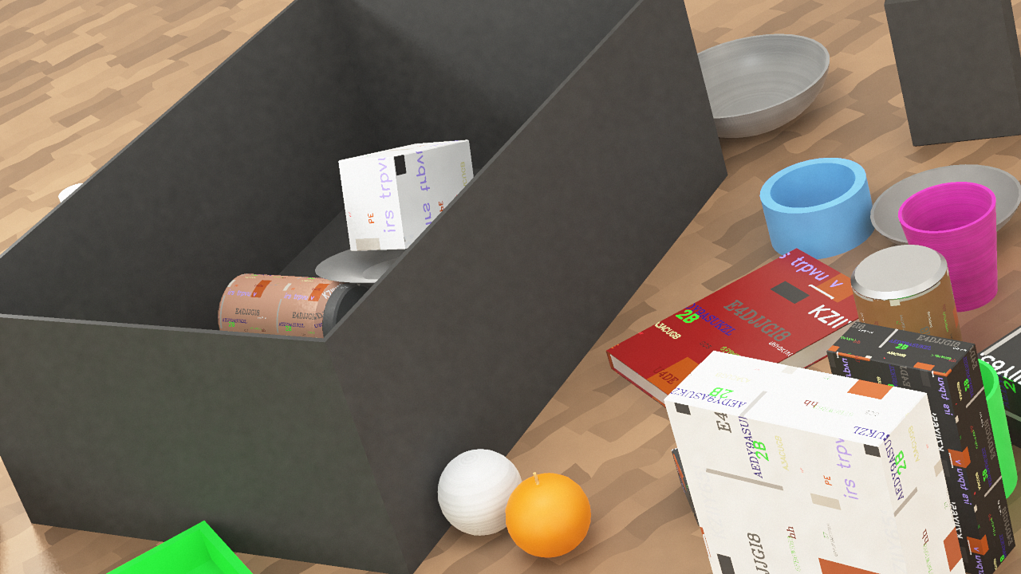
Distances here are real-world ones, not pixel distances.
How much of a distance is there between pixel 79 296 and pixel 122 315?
0.059m

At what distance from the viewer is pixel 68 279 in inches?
79.64

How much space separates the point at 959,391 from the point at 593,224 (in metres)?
0.526

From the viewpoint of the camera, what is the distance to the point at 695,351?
192.0 cm

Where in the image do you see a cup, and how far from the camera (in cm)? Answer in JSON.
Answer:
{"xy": [957, 236], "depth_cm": 185.1}

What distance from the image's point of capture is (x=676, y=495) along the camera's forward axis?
1.789m

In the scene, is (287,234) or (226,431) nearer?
(226,431)

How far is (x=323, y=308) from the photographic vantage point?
204.7 centimetres

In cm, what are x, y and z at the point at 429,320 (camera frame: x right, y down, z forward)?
(-6.3, 2.6, 179.5)

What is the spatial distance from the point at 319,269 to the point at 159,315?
0.153m

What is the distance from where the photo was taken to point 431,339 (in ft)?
5.903

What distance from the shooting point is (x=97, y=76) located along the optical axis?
112.23 inches

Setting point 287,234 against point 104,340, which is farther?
point 287,234

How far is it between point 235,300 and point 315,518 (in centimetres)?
34.8

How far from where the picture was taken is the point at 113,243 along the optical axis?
2069 millimetres

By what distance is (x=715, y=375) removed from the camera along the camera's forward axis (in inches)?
59.64

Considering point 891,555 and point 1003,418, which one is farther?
point 1003,418

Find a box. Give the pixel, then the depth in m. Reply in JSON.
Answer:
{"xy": [401, 191], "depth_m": 2.097}

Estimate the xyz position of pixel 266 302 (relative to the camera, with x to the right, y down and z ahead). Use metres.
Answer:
(-0.219, 0.014, 2.077)
